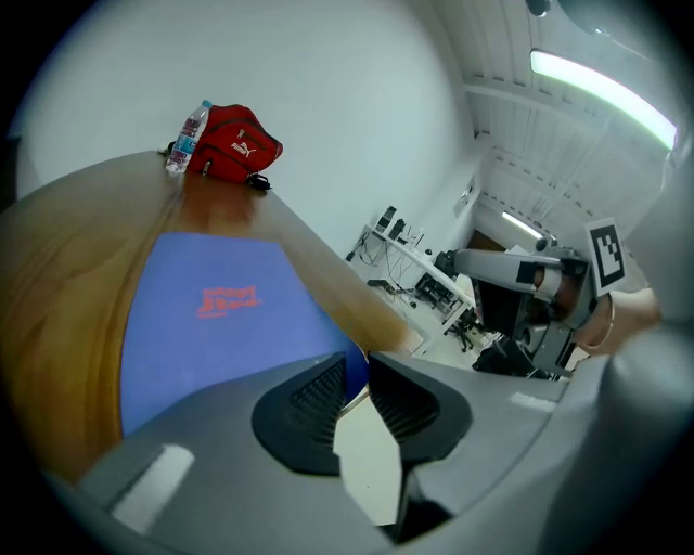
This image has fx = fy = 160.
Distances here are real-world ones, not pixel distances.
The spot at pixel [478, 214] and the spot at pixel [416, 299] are 320.1 cm apart.
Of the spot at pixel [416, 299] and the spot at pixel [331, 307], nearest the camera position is the spot at pixel [331, 307].
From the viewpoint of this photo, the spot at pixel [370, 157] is 101.4 cm away.
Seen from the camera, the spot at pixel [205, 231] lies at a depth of 17.7 cm.
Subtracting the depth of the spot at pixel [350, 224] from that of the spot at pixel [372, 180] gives -17.9 cm.
